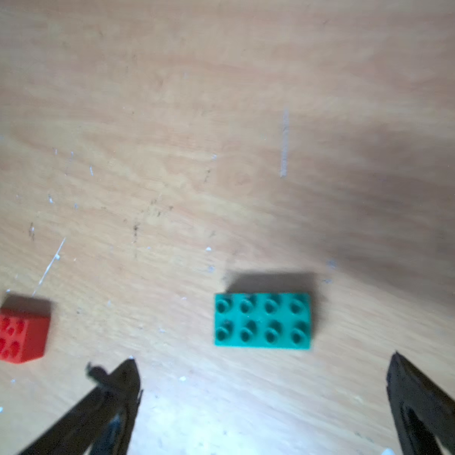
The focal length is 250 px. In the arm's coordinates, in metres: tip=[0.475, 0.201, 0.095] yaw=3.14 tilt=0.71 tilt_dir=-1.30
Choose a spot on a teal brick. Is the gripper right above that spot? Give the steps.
Teal brick: at (262, 320)
Spot straight below the gripper: (282, 339)
Error right in the image ≈ -0.013 m
Error up in the image ≈ 0.009 m
Image right, in the arm's axes = (cos(yaw), sin(yaw)) = (cos(3.14), sin(3.14)) = (-1.000, 0.002)
Image up, in the arm's axes = (-sin(yaw), cos(yaw)) = (-0.002, -1.000)
Move = error right × image right + error up × image up = -0.013 × (-1.000, 0.002) + 0.009 × (-0.002, -1.000) = (0.013, -0.009) m
New position = tip + move = (0.475, 0.201) + (0.013, -0.009) = (0.488, 0.192) m
Distance to move = √(0.013² + (-0.009)²) = 0.016 m
Lined up (within 0.02 m)? 0.016 < 0.02, so yes
